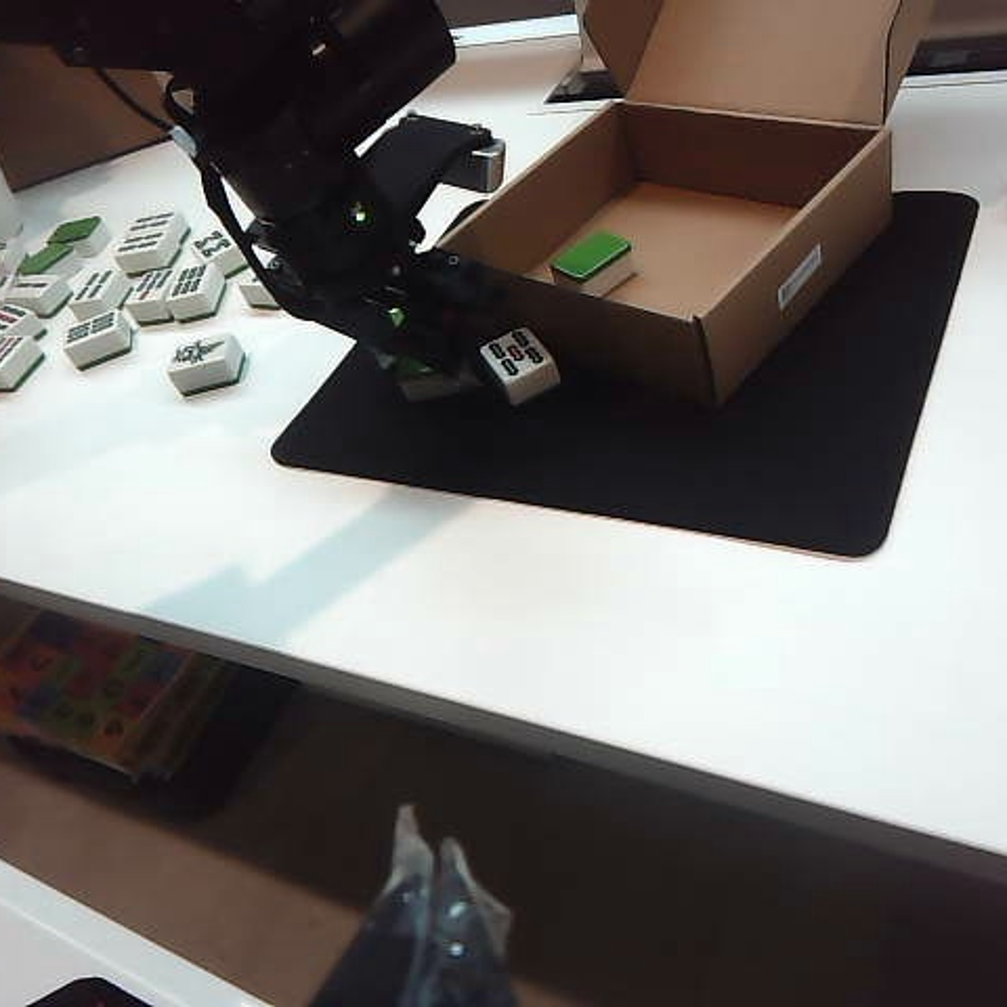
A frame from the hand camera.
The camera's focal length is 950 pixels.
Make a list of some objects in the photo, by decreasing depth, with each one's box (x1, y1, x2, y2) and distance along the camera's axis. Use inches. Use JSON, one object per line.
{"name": "cardboard box", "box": [443, 0, 931, 405], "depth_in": 23.7}
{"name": "black mat", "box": [273, 193, 978, 556], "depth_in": 18.5}

